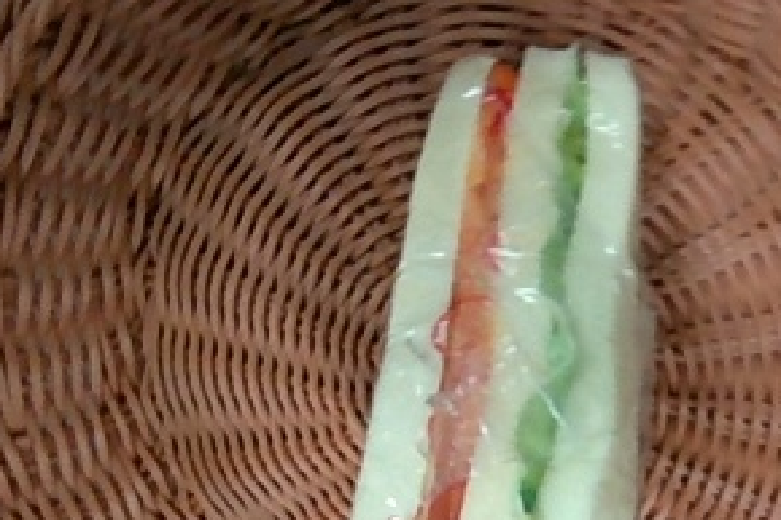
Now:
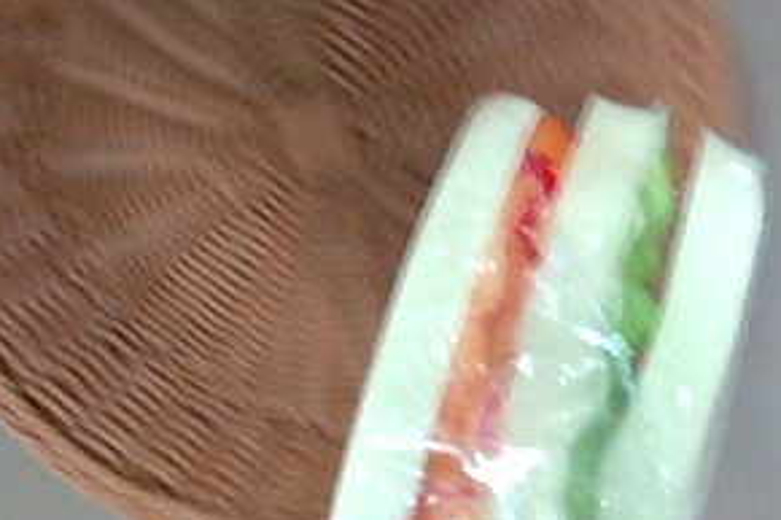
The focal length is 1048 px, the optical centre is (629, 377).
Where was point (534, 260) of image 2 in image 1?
moved
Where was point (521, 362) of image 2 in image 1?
moved
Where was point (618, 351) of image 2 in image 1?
moved
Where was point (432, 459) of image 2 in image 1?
moved
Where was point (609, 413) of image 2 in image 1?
moved
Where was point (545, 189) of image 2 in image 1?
moved
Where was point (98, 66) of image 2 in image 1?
[199, 306]
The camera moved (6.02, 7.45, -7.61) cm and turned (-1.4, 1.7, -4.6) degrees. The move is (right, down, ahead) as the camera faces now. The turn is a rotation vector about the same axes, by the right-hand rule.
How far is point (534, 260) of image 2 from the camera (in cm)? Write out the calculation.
In image 1: it moved, so can't triangulate
Depth ≈ 14.4 cm
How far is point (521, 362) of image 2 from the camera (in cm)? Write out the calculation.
In image 1: it moved, so can't triangulate
Depth ≈ 13.5 cm
